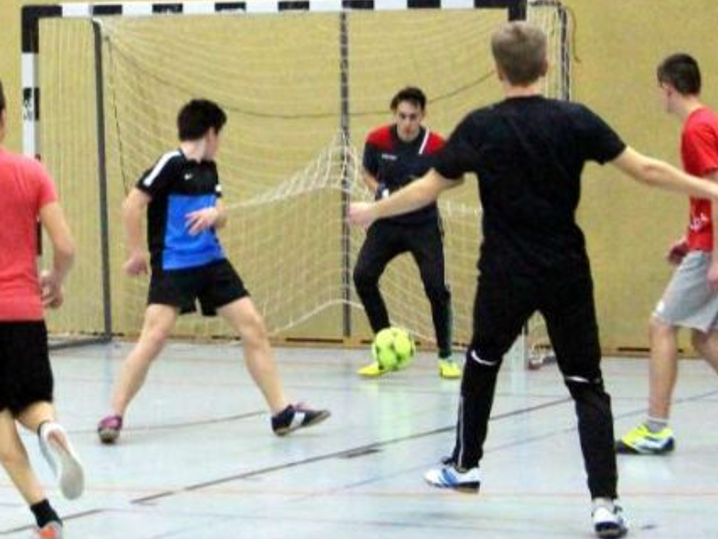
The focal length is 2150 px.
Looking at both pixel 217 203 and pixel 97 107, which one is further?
pixel 97 107

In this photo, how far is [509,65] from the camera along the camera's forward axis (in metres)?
9.07

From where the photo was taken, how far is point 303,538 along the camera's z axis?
9104mm

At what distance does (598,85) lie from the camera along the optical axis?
17484 millimetres

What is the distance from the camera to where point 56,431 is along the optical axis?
28.8 feet

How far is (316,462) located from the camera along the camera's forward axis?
11.4m

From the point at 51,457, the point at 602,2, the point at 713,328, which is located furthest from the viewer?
the point at 602,2

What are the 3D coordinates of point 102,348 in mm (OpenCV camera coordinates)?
(-2177, 673, 18222)

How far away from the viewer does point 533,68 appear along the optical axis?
905cm

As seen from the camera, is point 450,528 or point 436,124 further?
point 436,124

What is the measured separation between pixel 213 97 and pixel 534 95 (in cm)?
989

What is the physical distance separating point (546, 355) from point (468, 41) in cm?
280

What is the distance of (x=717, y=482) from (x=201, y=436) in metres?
3.28

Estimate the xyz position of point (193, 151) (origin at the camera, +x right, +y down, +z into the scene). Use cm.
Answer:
(-94, -67, 1226)

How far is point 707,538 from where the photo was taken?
9040 mm

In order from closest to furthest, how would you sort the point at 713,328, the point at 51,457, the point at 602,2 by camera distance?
the point at 51,457
the point at 713,328
the point at 602,2

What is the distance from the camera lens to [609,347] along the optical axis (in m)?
17.7

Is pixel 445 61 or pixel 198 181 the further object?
pixel 445 61

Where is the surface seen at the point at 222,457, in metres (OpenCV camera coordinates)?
(-0.74, 1.02, 11.66)

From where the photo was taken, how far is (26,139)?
688 inches

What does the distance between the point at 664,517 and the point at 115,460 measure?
335 centimetres

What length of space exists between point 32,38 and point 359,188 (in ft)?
9.76

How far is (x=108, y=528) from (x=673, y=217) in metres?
8.87
